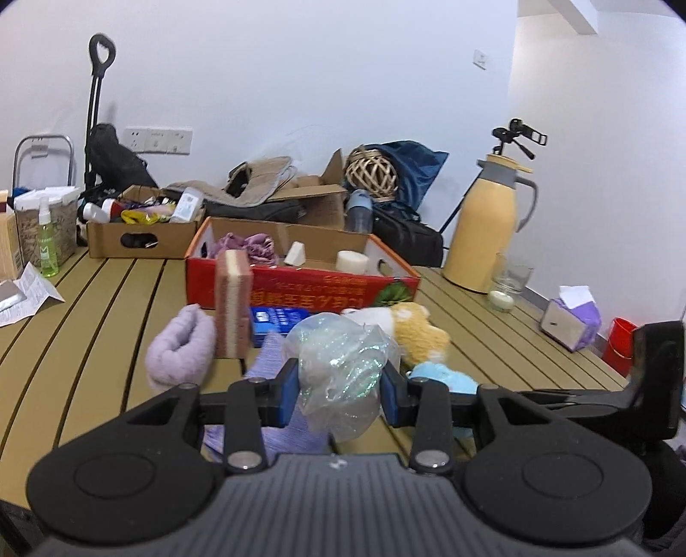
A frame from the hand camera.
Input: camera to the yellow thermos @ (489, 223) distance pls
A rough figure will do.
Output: Approx. 61 centimeters
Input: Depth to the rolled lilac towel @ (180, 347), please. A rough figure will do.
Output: Approx. 24 centimeters
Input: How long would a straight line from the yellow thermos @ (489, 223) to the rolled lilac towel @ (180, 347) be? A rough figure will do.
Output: Approx. 61 centimeters
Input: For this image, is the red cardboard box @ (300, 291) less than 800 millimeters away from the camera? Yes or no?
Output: Yes
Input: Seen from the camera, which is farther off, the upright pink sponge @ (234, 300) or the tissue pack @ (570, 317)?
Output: The tissue pack
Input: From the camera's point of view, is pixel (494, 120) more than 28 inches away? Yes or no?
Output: Yes
